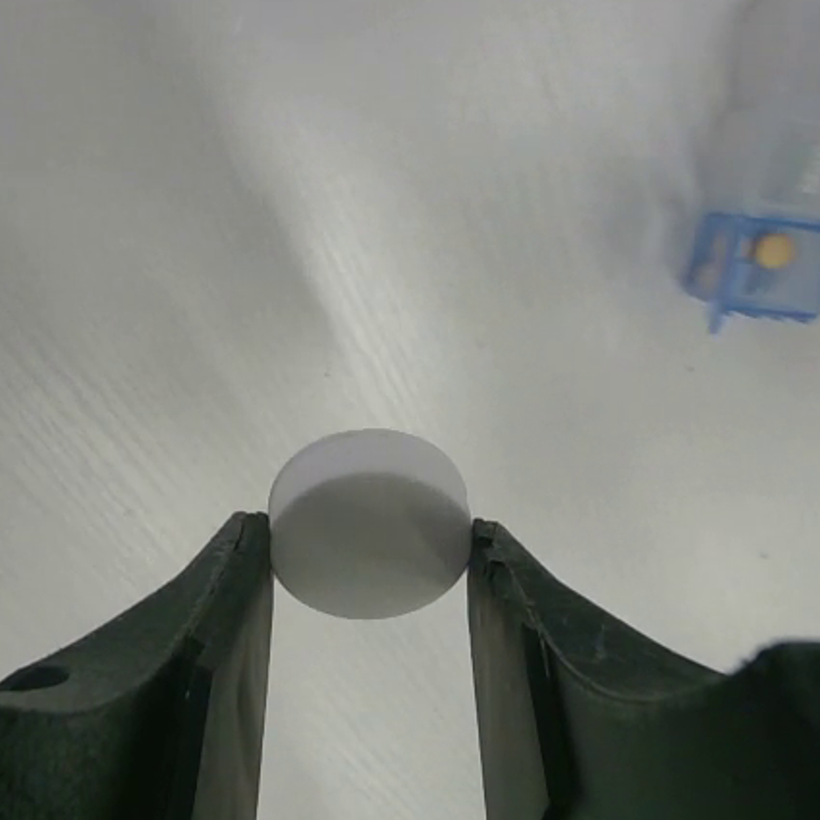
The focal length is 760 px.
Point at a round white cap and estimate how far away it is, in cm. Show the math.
Position in the image: (371, 519)
Endpoints: (271, 524), (469, 524)
Apparent size = 469 - 271 = 198 px
Real size ≈ 3.6 cm
Depth = focal length · real size / apparent size = 760 · 3.6 / 198 = 13.8 cm
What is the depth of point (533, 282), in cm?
22.4
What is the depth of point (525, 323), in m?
0.228
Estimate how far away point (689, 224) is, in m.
0.227
